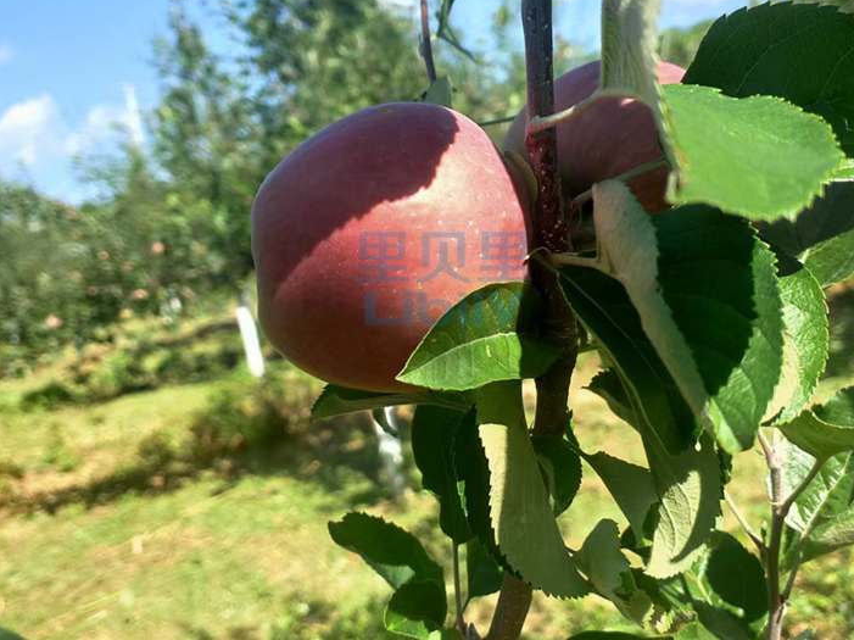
Would you say the green leaf near column 701, row 305 or point column 506, row 330 is farther from the camera? Point column 506, row 330.
The large red apple near column 381, row 239 is how far from the camera? ~26.3 cm.
Estimate depth: point column 530, row 504. ~27.5 cm.
How far off is the green leaf near column 701, row 305 from point column 310, row 324? ~12.4 cm.
Give the 3D distance separating point column 530, row 504 and the large red apple near column 381, row 239. ~9.8 cm.
how far is point column 506, row 330 from point column 547, row 417 in real life ~6.0 cm.
How far back from the lens is point column 310, row 324? ~27.5 cm.
Give me the range from the camera to point column 547, row 417. ~30.4 cm.
